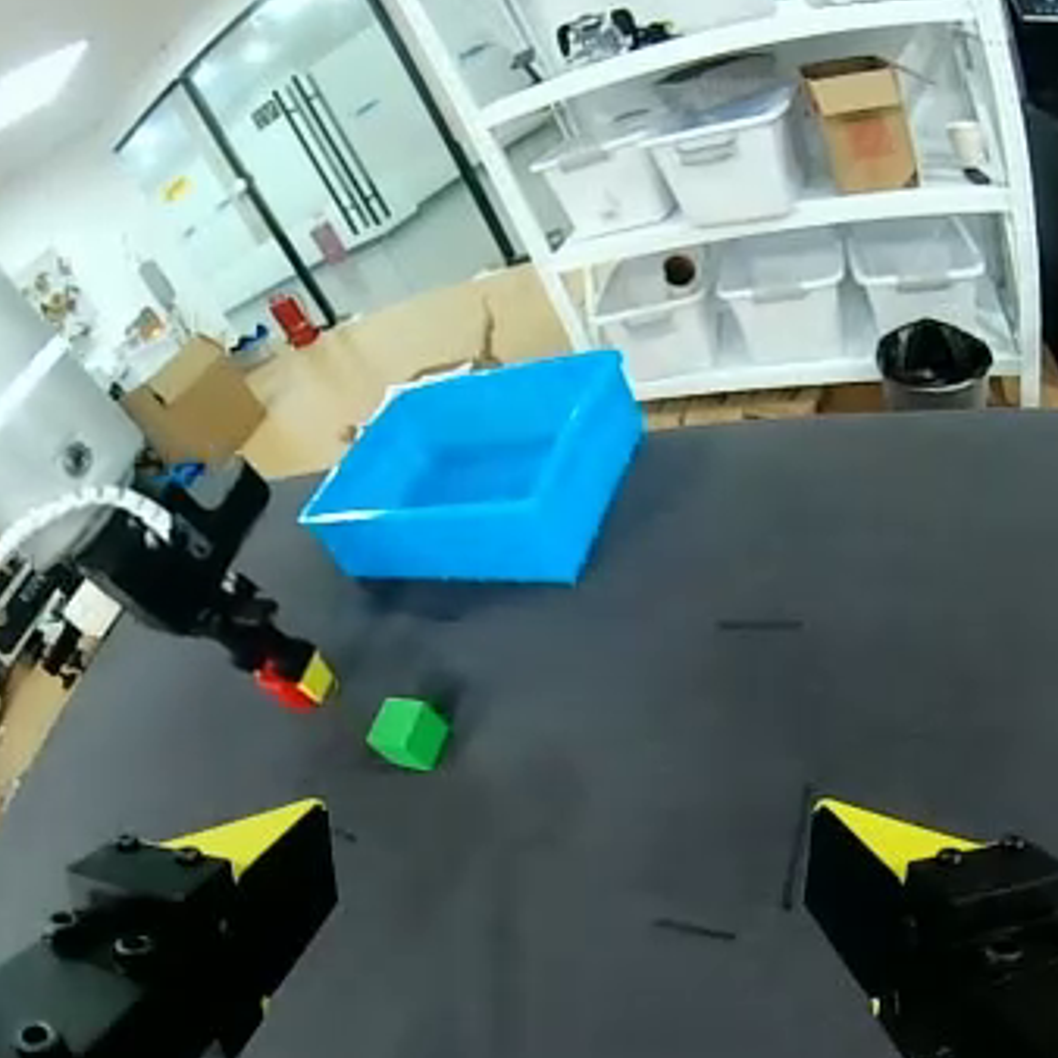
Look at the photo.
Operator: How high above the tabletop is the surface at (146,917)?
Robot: 22.9cm
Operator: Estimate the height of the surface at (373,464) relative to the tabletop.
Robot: 5.1cm
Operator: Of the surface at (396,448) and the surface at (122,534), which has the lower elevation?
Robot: the surface at (396,448)
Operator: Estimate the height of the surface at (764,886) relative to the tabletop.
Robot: 0.0cm
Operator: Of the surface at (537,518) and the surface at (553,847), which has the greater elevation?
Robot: the surface at (537,518)
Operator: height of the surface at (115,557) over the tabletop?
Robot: 18.9cm
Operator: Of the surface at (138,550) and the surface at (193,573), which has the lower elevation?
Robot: the surface at (193,573)
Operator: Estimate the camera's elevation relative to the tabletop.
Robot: 27.5cm
